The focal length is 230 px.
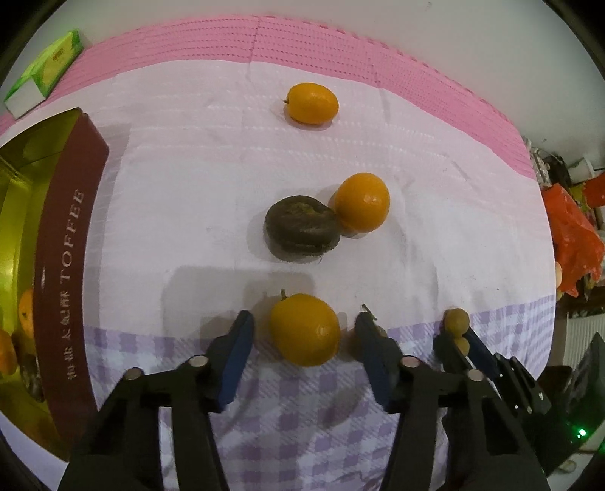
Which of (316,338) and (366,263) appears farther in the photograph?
(366,263)

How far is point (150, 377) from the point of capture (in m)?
0.066

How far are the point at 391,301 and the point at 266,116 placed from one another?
17.0 cm

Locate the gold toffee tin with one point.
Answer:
(62, 272)

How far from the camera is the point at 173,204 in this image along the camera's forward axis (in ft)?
0.429

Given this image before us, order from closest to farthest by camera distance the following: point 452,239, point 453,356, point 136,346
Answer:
point 136,346
point 453,356
point 452,239

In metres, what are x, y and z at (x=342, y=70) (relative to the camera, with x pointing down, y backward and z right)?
(-0.206, -0.195, 0.044)

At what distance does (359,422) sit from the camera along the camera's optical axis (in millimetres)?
135

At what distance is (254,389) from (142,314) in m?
0.082

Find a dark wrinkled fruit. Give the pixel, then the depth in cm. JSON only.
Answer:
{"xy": [301, 227], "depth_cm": 11.8}

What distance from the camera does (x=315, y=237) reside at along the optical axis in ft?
0.396

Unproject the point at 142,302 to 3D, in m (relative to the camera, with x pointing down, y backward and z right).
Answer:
(0.028, -0.115, -0.098)

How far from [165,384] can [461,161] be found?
0.326 metres

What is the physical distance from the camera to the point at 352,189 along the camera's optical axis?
5.20 inches

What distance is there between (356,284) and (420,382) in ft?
0.296

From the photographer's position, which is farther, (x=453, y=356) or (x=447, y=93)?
(x=447, y=93)

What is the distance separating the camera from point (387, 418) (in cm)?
14.0

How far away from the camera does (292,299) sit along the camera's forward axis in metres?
0.116

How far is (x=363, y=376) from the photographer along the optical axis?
0.466ft

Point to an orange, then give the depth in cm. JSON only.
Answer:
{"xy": [304, 329], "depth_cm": 10.9}
